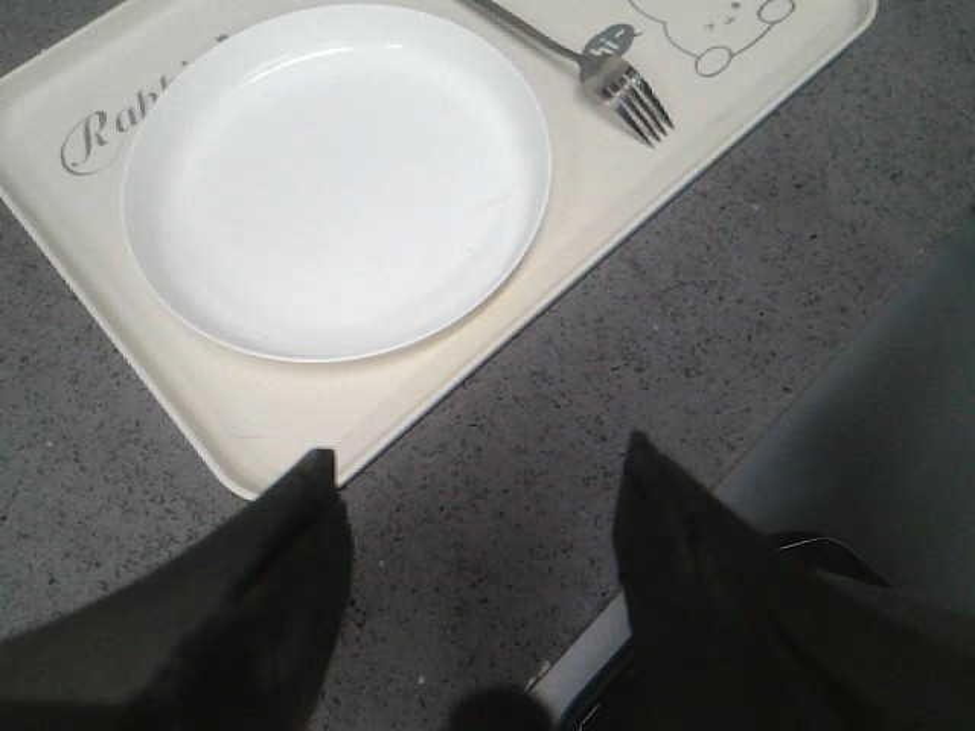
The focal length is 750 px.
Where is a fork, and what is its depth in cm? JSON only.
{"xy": [607, 76], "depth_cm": 33.8}
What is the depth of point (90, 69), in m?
0.38
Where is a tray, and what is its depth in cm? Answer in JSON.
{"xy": [252, 411], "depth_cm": 29.7}
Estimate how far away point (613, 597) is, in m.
0.26
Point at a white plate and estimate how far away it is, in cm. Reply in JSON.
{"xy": [340, 175], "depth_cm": 34.0}
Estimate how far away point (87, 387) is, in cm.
30.7
